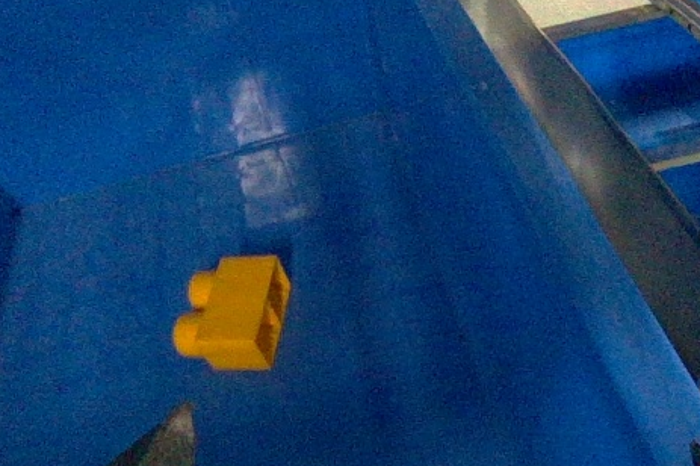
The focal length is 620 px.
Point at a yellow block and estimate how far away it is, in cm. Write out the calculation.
Position in the image: (239, 298)
Edge pixels: (219, 367), (244, 258)
Apparent size = √((244 - 219)² + (367 - 258)²) = 112 px
Real size ≈ 6.8 cm
Depth = focal length · real size / apparent size = 620 · 6.8 / 112 = 37.6 cm
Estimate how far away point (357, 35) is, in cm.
43.8
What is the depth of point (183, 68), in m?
0.43
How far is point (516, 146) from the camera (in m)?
0.20
